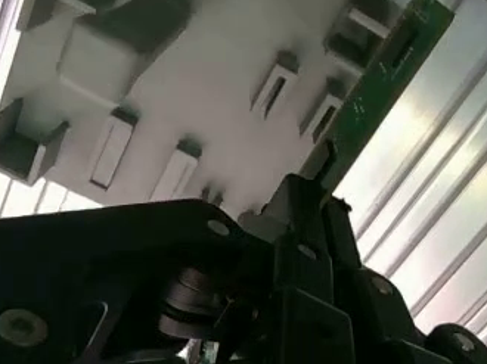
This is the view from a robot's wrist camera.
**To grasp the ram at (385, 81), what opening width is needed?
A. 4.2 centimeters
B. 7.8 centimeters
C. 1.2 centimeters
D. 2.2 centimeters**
C

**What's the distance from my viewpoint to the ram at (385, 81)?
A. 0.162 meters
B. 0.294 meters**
A

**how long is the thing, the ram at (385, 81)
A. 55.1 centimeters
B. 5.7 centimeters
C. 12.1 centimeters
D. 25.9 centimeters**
B

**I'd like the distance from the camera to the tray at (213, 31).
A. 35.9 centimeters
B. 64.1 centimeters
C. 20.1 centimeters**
A

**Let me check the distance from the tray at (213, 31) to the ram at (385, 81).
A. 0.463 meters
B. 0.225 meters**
B

